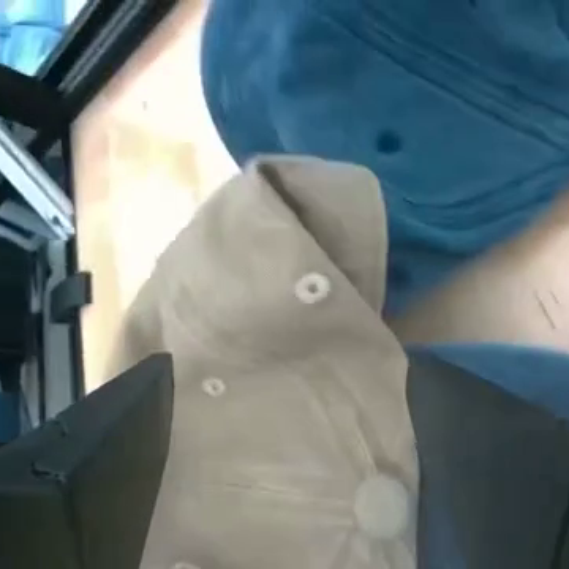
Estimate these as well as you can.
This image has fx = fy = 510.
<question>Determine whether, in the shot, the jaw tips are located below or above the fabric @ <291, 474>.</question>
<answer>The jaw tips appear above the fabric @ <291, 474> in the shot.</answer>
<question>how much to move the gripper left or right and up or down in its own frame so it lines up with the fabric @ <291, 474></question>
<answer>It's 0.3 cm right and 5.3 cm down in the gripper's frame.</answer>
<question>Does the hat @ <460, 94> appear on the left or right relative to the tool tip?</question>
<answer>Right for the hat @ <460, 94>.</answer>
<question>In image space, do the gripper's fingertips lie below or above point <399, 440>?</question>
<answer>In the frame, the gripper's fingertips are above point <399, 440>.</answer>
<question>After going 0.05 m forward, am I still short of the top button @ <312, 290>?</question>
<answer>no</answer>
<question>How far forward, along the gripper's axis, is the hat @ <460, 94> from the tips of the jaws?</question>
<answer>Around 9.1 cm forward.</answer>
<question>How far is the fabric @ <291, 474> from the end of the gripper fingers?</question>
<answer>Looks like 6.1 cm.</answer>
